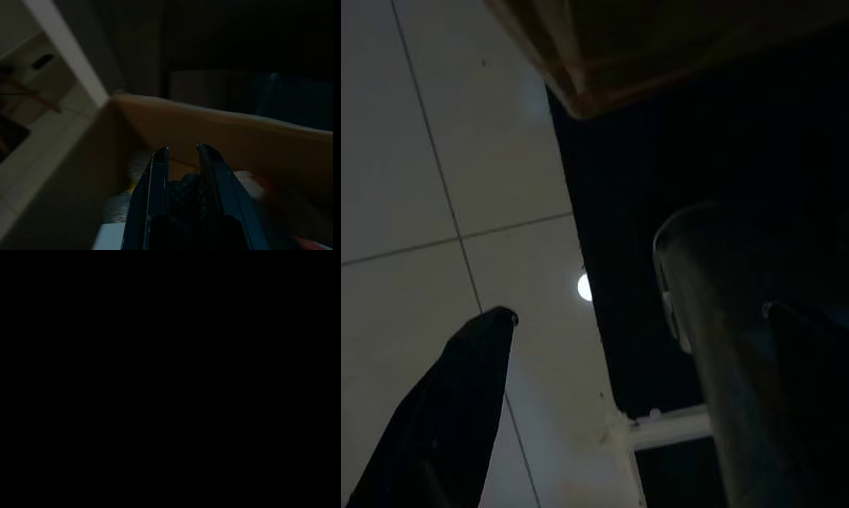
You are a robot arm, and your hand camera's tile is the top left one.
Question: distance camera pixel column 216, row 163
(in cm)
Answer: 8.9 cm

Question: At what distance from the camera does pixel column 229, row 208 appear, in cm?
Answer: 6.7 cm

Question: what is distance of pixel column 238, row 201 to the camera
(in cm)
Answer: 7.0 cm

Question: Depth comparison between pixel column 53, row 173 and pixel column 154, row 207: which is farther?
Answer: pixel column 53, row 173

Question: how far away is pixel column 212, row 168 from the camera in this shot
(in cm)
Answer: 8.6 cm

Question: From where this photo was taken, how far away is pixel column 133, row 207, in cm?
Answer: 7.1 cm

